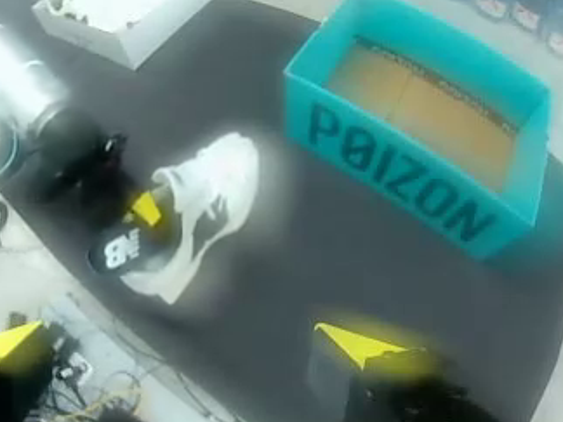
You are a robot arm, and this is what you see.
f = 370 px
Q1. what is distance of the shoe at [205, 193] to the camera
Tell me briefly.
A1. The camera is separated from the shoe at [205, 193] by 48.2 cm.

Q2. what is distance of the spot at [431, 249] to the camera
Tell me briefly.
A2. The camera is separated from the spot at [431, 249] by 55.1 cm.

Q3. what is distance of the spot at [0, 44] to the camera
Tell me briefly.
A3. The camera is separated from the spot at [0, 44] by 35.0 cm.

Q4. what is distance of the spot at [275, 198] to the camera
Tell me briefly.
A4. The camera is separated from the spot at [275, 198] by 58.1 cm.

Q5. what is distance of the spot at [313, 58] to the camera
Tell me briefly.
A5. The camera is separated from the spot at [313, 58] by 54.9 cm.

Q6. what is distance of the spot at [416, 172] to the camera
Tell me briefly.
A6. The camera is separated from the spot at [416, 172] by 48.4 cm.

